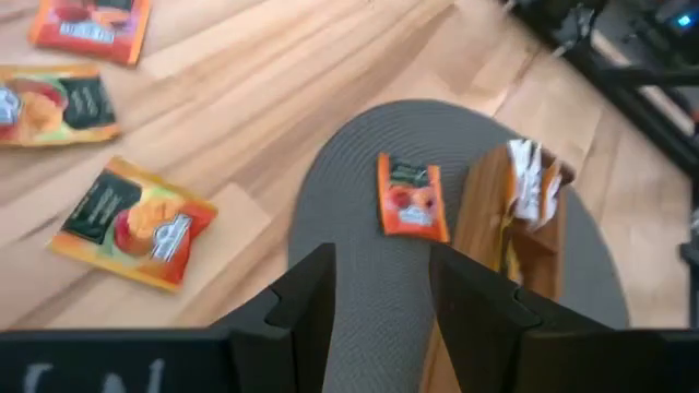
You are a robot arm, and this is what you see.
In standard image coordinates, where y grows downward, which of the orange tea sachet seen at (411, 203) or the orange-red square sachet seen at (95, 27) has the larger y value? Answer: The orange tea sachet
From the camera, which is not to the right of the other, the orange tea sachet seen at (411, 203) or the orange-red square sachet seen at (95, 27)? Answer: The orange-red square sachet
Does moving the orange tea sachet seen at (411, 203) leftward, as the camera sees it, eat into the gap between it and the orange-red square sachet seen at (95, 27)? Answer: Yes
